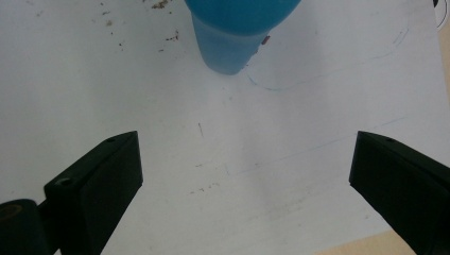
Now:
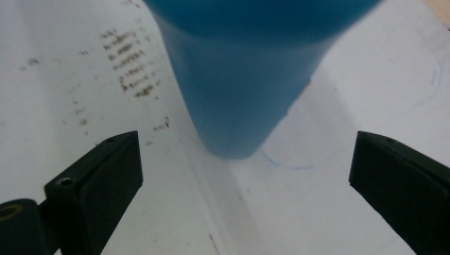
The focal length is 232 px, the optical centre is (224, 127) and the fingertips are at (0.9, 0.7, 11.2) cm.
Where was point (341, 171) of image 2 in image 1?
[306, 101]
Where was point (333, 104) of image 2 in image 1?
[311, 44]
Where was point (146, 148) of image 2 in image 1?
[158, 53]
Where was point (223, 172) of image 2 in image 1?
[214, 82]
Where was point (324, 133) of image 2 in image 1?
[297, 66]
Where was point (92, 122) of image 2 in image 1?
[116, 25]
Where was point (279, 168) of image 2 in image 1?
[256, 87]
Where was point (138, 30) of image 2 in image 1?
out of view
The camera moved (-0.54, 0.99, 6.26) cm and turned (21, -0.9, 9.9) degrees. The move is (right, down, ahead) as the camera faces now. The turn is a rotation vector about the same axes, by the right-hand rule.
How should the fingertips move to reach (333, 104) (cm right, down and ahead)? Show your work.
Match in image 1: (311, 44)
Lens distortion: small
Corrected for the turn = (311, 44) rotated by (-21, 0.9, -9.9) degrees = (302, 119)
Parallax in x = 302 - 333 = -31 px
Pixels from centre = 302 - 224 = 78 px
Depth = (focal length * move right - pixels from centre * move ahead) / parallax = (232 * (-0.54) - 78 * 6.26) / (-31) = (-125.28 - 488.28) / (-31) = -613.56 / (-31) = 19.8 cm
Right of the camera = (x - centre x) * depth / focal length = (333 - 224) * 19.8 / 232 = 9.3 cm
Down from the camera = (y - centre y) * depth / focal length = (104 - 127) * 19.8 / 232 = -2.0 cm
From the fingertips = (right, down, depth) - fingertips = (9.3, -2.0, 19.8) - (0.9, 0.7, 11.2) = (8.4, -2.7, 8.6) cm
Would the fingertips close on that exact spot? no
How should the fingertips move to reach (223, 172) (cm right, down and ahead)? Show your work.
Match in image 1: (214, 82)
Lens distortion: small
Corrected for the turn = (214, 82) rotated by (-21, 0.9, -9.9) degrees = (218, 170)
Parallax in x = 218 - 223 = -5 px, too small to triangulate
Depth by eye ≈ 17.8 cm
Right of the camera = (x - centre x) * depth / focal length = (223 - 224) * 17.8 / 232 = -0.1 cm
Down from the camera = (y - centre y) * depth / focal length = (172 - 127) * 17.8 / 232 = 3.5 cm
From the fingertips = (right, down, depth) - fingertips = (-0.1, 3.5, 17.8) - (0.9, 0.7, 11.2) = (-1.0, 2.8, 6.6) cm
Would the fingertips close on that exact spot? no
